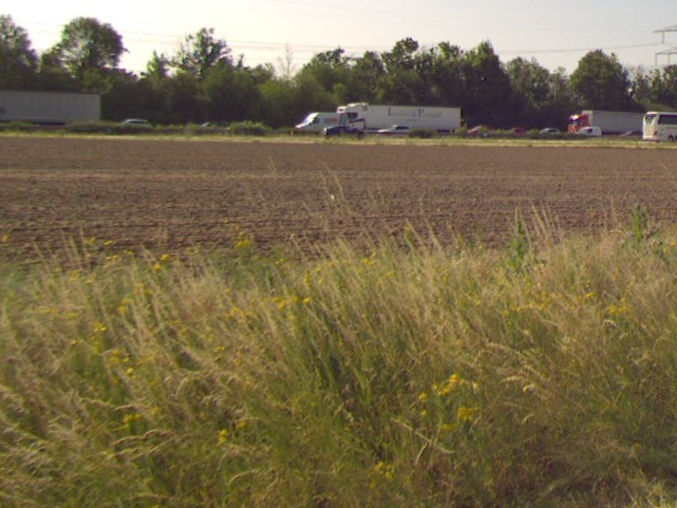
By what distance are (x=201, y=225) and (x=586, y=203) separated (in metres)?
8.06

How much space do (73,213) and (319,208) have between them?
11.3 feet

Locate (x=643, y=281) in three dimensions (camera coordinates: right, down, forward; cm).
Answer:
(233, 23, 704)

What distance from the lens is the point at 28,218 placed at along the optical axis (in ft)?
42.5

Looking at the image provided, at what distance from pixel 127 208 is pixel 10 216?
1.83 meters

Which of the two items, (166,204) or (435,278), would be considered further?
(166,204)

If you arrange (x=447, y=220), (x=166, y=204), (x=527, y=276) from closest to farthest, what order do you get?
(x=527, y=276)
(x=447, y=220)
(x=166, y=204)

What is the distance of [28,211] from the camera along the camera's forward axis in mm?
14144

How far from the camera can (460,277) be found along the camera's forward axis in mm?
6902

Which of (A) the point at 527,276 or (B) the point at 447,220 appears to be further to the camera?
(B) the point at 447,220

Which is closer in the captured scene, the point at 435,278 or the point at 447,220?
the point at 435,278

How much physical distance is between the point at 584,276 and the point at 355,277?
5.41ft

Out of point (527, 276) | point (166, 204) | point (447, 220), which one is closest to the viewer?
point (527, 276)

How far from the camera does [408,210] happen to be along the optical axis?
49.4ft

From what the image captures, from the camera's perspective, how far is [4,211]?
14073mm

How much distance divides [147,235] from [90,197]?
5.19m

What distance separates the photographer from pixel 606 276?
21.2 feet

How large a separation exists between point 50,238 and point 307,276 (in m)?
6.20

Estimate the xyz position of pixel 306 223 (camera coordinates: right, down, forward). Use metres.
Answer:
(-0.38, -0.40, 12.98)

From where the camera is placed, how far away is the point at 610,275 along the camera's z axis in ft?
23.3

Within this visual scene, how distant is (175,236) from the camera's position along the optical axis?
1154 cm

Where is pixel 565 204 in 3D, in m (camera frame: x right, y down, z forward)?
(4.13, -0.82, 16.96)

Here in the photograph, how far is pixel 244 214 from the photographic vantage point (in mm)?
14000
